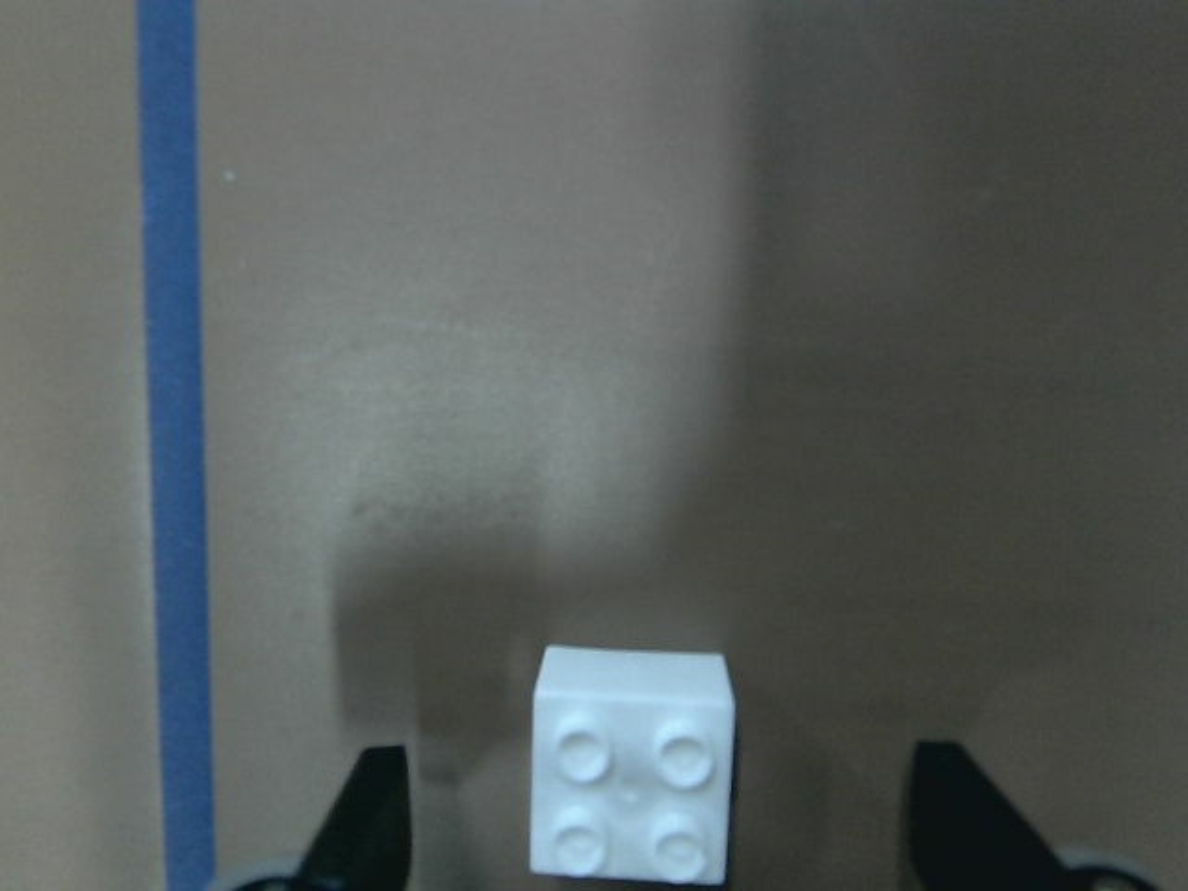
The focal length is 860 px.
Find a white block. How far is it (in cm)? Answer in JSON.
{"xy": [633, 728], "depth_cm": 14.2}
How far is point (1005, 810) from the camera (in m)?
0.121
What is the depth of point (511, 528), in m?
0.158
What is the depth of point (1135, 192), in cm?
14.3
